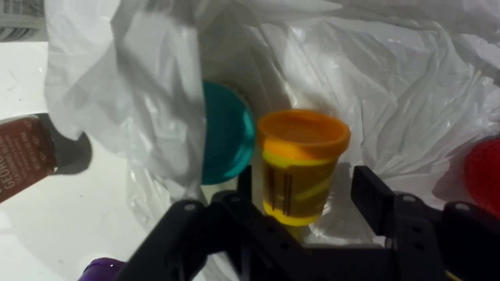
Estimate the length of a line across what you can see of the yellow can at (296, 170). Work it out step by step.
Real span ≈ 4.1 cm
Opposite edges: (261, 156), (331, 184)
Span in the image = √((331 - 261)² + (184 - 156)²) = 75 px
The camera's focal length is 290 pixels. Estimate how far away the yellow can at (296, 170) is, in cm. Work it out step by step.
Distance = focal length · real span / span in the image = 290 · 4.1 / 75 = 15.9 cm
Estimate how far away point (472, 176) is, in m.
0.165
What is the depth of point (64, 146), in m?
0.204
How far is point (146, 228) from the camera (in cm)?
22.2
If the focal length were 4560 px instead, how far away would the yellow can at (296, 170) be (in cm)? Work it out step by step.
Distance = focal length · real span / span in the image = 4560 · 4.1 / 75 = 249.3 cm
